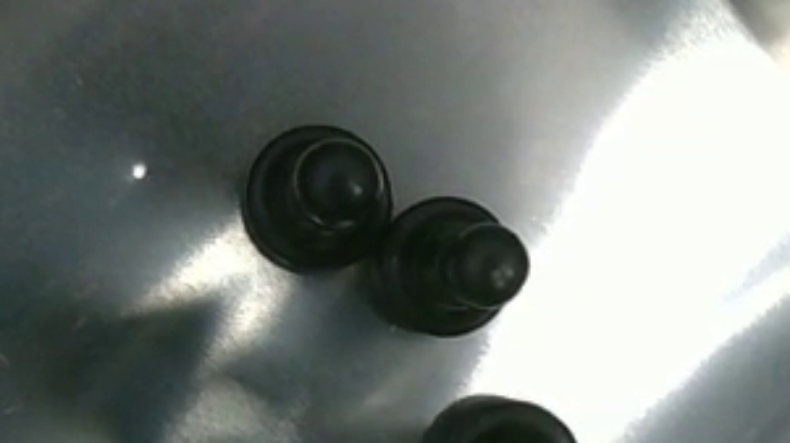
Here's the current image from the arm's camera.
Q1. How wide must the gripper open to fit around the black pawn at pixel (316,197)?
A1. Somewhere near 2.1 centimeters.

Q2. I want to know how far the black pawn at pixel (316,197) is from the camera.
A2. Around 14.2 centimeters.

